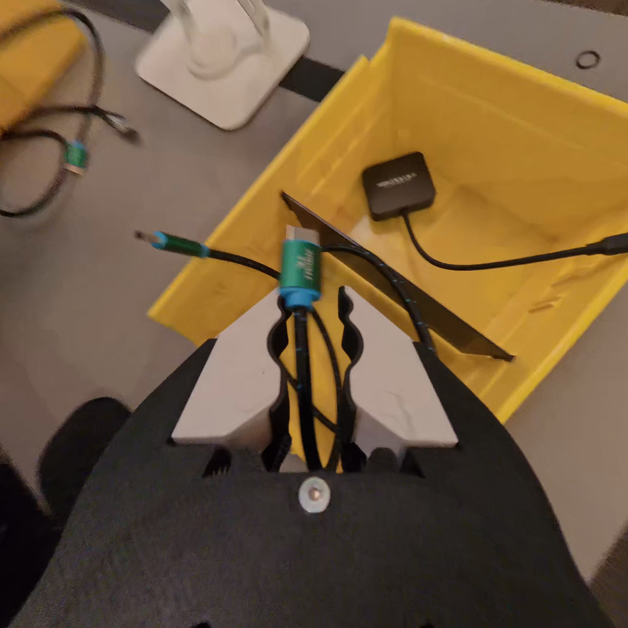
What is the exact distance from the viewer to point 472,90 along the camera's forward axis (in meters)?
0.186

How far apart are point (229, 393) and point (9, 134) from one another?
0.668m

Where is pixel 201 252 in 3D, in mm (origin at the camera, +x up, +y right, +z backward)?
(37, -69, -160)

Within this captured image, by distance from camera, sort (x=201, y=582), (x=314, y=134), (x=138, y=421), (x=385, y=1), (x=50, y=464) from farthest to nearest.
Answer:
(x=385, y=1) → (x=50, y=464) → (x=314, y=134) → (x=138, y=421) → (x=201, y=582)

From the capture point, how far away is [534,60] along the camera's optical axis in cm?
26.4

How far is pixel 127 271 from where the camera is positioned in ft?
1.099

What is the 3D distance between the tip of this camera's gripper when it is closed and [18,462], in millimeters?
447

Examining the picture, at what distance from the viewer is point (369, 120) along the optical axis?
23.0 centimetres

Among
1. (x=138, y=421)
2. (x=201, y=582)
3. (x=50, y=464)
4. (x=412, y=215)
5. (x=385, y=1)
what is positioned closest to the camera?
(x=201, y=582)

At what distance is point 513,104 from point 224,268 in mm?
234

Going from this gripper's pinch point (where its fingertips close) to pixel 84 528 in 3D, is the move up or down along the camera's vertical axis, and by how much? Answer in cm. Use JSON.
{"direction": "down", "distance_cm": 5.4}

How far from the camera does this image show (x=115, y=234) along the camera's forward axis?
1.145ft

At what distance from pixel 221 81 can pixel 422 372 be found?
44.6 cm

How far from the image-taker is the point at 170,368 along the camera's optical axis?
29.9 cm

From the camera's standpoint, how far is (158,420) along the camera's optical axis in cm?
6.6

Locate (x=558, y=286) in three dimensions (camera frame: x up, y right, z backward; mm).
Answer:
(18, 161, -174)

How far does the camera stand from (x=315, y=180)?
8.97 inches

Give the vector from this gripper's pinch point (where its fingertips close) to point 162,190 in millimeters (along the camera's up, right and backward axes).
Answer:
(147, -199, -192)

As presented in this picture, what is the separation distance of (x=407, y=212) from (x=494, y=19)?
0.801 ft

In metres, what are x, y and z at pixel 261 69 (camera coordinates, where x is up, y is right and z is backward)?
(0.311, -0.066, -0.335)

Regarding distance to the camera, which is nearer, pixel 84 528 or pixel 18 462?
pixel 84 528

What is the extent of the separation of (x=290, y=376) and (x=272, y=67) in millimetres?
380

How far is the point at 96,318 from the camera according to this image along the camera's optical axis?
33.3 centimetres

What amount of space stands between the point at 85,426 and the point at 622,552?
1253 mm

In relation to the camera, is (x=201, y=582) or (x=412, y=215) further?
(x=412, y=215)

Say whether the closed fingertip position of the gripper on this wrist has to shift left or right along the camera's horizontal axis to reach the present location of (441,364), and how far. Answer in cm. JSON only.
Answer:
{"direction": "right", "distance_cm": 4.0}

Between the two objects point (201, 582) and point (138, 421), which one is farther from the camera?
point (138, 421)
